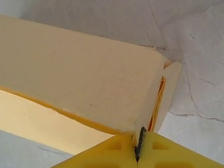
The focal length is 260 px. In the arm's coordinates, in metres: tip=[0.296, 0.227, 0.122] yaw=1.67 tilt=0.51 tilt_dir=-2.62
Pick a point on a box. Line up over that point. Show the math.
Box: at (51, 69)
Spot straight below the gripper: (167, 98)
Gap right in the picture ≈ -0.039 m
Gap up in the picture ≈ 0.028 m
Picture right, in the arm's axes = (cos(yaw), sin(yaw)) = (cos(1.67), sin(1.67)) = (-0.099, 0.995)
Picture up, in the arm's axes = (-sin(yaw), cos(yaw)) = (-0.995, -0.099)
Move = gap right × picture right + gap up × picture up = -0.039 × (-0.099, 0.995) + 0.028 × (-0.995, -0.099) = (-0.024, -0.042) m
New position = tip + move = (0.296, 0.227) + (-0.024, -0.042) = (0.272, 0.185) m
Distance to move = √((-0.024)² + (-0.042)²) = 0.048 m
Lined up to begin with (within 0.02 m)? 0.048 ≥ 0.02, so no
